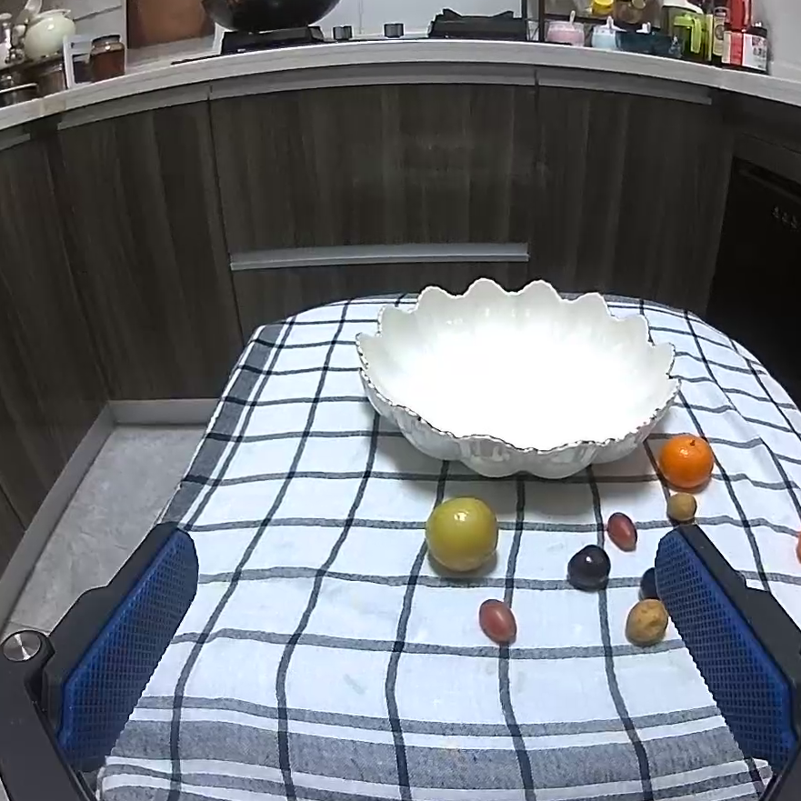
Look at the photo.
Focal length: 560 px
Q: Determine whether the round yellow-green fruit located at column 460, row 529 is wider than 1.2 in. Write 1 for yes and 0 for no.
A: 1
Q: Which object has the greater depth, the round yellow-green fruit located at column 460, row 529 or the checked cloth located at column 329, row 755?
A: The round yellow-green fruit.
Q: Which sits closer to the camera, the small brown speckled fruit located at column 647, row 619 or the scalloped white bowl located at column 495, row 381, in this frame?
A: The small brown speckled fruit.
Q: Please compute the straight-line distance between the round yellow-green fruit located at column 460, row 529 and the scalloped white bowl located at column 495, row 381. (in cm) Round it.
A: About 23 cm.
